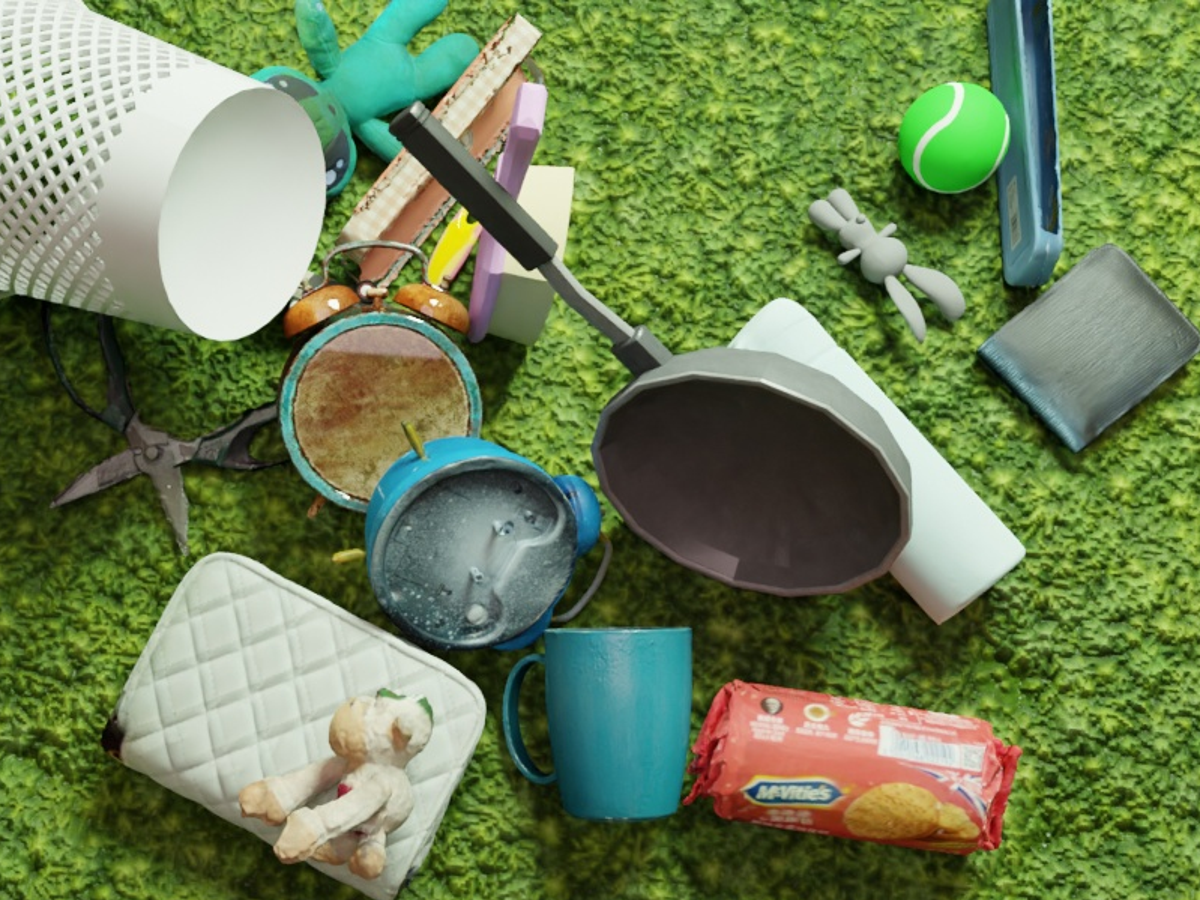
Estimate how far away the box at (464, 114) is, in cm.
85.1
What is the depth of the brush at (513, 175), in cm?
75.7
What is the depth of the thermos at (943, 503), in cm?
80.4
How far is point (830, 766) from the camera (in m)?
0.721
